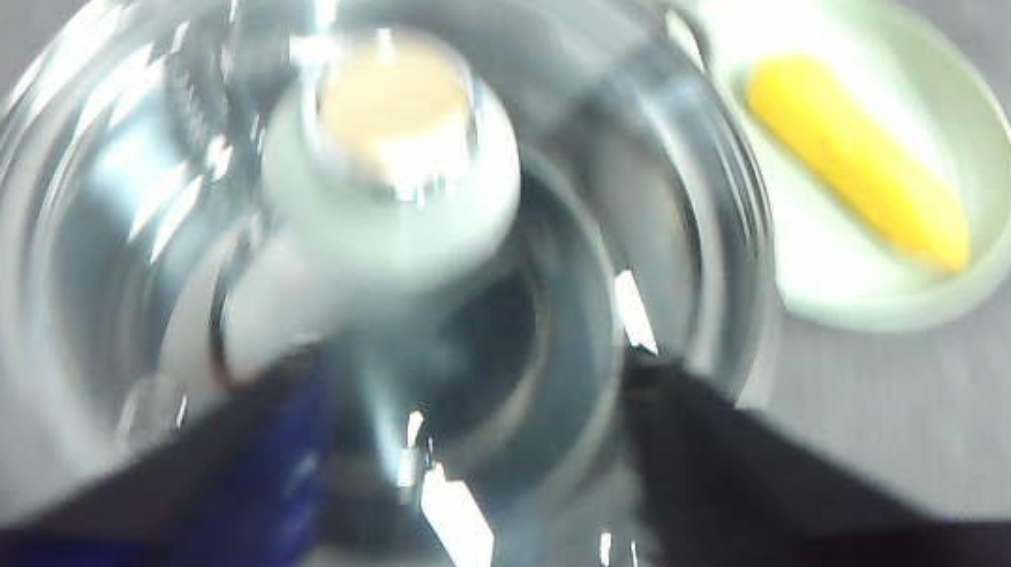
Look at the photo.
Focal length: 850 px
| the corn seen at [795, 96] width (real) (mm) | 37 |
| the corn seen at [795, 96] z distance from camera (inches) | 17 |
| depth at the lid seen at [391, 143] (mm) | 206 |
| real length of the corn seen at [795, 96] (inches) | 6 |
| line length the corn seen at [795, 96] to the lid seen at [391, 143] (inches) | 12 |
